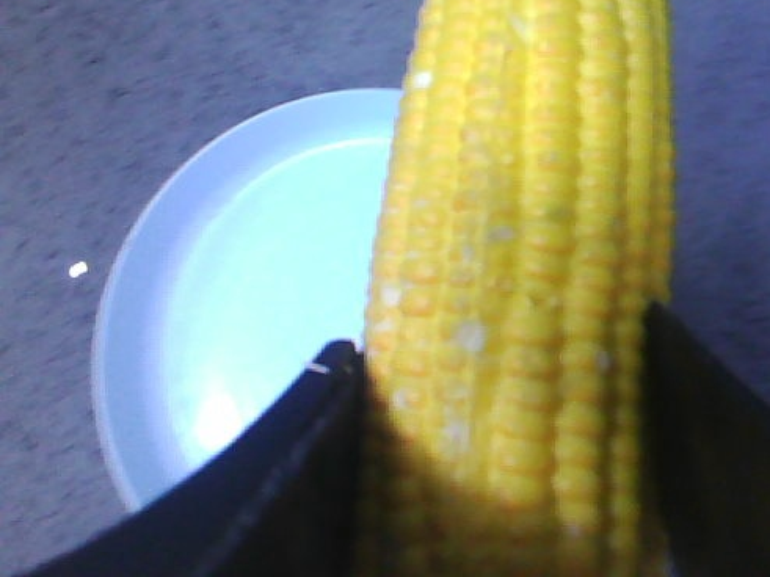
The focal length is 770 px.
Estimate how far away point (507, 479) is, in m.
0.09
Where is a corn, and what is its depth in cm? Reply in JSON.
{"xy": [523, 240], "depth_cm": 9.9}
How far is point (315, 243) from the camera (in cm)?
29.0
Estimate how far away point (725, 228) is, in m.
0.28
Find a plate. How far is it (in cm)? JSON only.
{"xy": [240, 270], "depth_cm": 28.9}
